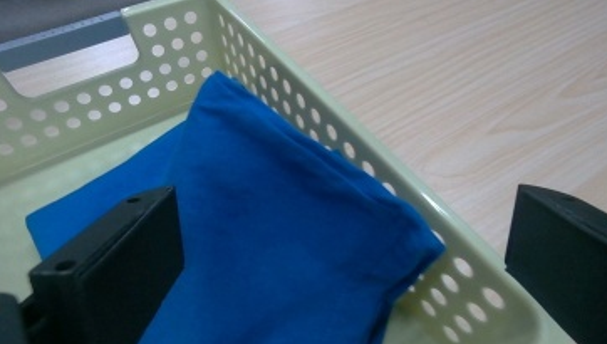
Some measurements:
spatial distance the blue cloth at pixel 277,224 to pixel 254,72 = 11.7 centimeters
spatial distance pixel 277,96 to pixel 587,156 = 23.4 centimeters
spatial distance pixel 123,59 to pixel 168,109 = 10.1 centimeters
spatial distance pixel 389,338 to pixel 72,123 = 25.6 centimeters
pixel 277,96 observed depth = 23.0 centimeters
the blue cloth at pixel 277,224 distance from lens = 18.3 centimeters
